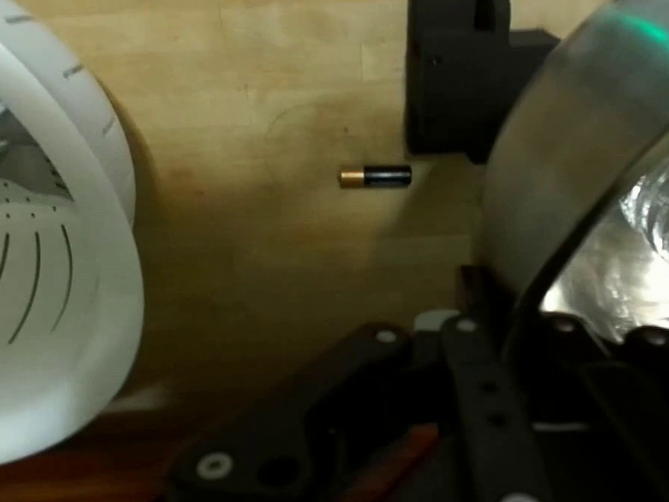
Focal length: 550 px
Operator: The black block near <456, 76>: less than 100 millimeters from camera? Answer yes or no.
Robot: no
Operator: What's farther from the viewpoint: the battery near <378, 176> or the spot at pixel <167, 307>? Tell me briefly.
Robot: It would be the spot at pixel <167, 307>.
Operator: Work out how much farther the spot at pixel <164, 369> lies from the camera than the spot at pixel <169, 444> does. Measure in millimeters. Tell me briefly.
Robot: Roughly 123 millimeters.
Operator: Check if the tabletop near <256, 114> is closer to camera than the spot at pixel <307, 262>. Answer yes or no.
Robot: yes
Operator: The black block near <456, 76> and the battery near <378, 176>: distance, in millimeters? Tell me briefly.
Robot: It comes to 88 millimeters.
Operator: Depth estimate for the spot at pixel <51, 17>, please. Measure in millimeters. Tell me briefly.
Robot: 336 millimeters from the camera.
